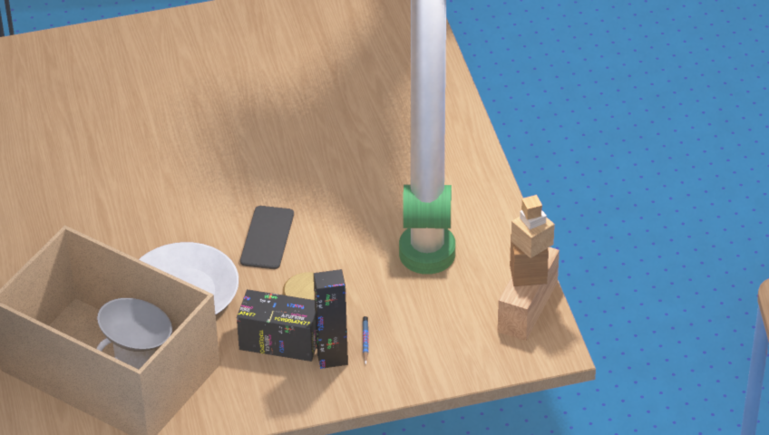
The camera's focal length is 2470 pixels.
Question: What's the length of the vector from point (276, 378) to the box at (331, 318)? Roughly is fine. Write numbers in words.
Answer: Fifteen centimetres

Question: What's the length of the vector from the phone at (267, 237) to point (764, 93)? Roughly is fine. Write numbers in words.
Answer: One hundred sixty centimetres

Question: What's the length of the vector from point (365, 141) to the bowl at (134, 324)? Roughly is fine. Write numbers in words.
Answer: Sixty-six centimetres

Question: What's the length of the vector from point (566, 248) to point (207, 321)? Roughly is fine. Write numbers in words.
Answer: One hundred thirty-three centimetres

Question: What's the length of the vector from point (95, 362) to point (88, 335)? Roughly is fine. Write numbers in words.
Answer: Twenty-four centimetres

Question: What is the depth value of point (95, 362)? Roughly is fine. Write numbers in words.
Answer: Three hundred ninety centimetres

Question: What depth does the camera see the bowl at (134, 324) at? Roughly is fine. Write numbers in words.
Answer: Four hundred two centimetres

